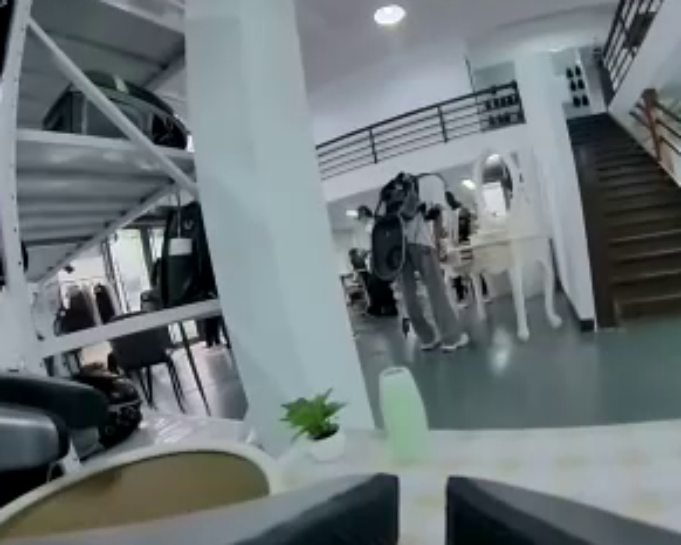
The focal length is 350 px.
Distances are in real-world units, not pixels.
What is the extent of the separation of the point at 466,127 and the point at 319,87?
2.855 m

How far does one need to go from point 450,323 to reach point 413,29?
19.291 feet

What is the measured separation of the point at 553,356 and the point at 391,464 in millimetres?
1915

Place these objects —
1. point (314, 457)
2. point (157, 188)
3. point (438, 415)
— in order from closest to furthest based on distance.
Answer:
point (314, 457)
point (157, 188)
point (438, 415)

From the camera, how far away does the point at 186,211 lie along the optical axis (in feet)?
3.310

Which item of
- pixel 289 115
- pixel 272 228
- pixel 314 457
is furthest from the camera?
pixel 289 115

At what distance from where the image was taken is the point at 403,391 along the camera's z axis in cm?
41.9

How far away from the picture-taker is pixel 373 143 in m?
6.253

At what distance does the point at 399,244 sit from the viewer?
2.476 m

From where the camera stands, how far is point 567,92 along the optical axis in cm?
507.7

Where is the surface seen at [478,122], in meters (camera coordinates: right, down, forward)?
(2.314, -2.695, 5.659)

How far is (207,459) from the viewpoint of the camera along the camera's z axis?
189 mm

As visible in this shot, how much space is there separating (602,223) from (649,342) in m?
0.872

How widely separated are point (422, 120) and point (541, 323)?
4690 mm

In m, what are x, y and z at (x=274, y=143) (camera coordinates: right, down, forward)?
(-0.164, -0.311, 0.857)

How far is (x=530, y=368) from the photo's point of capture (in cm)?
181.5

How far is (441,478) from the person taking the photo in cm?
36.5

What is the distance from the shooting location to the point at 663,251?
2.175 m

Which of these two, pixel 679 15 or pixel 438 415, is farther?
pixel 679 15

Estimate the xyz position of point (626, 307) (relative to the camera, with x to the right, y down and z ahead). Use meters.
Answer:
(2.039, 0.225, 2.000)

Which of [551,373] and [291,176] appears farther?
[551,373]

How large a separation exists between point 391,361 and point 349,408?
182.2cm

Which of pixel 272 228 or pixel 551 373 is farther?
pixel 551 373
